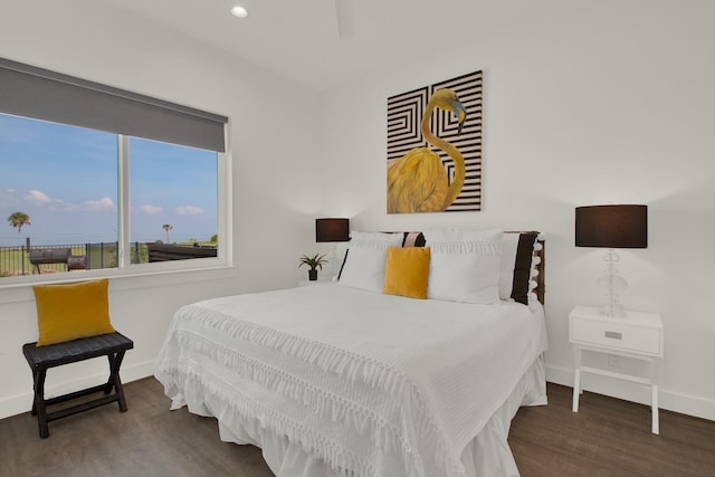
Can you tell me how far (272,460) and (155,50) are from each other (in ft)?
10.2

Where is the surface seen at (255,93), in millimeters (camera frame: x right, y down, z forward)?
(-1056, -1501, 3674)

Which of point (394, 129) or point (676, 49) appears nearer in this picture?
point (676, 49)

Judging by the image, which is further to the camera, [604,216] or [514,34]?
[514,34]

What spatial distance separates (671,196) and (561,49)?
4.32ft

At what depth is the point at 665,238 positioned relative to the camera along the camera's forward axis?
7.71ft

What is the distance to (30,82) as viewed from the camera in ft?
7.76

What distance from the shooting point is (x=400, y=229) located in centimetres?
365

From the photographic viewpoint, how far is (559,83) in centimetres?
272

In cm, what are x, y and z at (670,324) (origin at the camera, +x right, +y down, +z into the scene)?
(207, 57, 235)

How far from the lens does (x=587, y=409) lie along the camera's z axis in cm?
235

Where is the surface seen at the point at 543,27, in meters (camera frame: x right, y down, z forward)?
(1.45, -1.64, 2.77)

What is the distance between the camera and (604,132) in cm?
254

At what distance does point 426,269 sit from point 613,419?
4.84ft

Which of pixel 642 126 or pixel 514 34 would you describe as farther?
pixel 514 34

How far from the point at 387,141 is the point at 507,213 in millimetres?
1462

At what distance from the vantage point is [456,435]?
138 cm

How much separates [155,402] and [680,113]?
13.0ft

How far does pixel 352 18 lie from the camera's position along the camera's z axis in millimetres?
1851

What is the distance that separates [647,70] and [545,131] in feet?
2.23

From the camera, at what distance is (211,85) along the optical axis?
3297 millimetres

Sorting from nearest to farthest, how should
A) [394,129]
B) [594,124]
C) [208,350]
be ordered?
[208,350], [594,124], [394,129]

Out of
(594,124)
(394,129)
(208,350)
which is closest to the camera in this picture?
(208,350)
